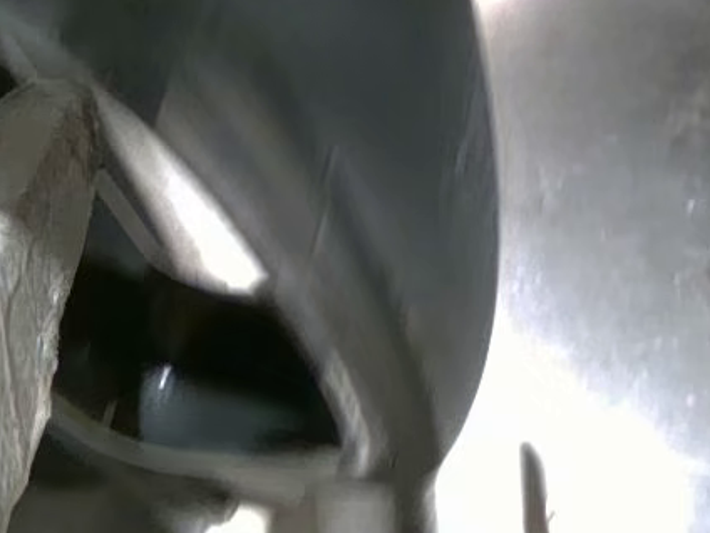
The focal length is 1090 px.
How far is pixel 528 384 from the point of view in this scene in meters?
0.478

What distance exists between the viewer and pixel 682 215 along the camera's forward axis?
499 millimetres

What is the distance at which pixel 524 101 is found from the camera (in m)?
0.521

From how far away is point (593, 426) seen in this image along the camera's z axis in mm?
471

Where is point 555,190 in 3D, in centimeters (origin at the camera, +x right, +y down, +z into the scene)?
(9.5, -3.6, 50.8)

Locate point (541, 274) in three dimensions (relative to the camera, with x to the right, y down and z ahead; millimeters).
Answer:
(86, 3, 495)

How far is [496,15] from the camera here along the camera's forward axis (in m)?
0.538

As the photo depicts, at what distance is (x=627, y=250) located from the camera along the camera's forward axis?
1.626 feet

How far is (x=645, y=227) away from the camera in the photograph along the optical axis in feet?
1.636

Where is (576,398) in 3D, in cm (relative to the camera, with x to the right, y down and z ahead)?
(9.7, 5.6, 47.5)

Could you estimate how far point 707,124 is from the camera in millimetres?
513

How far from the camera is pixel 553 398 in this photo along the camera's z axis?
0.476m
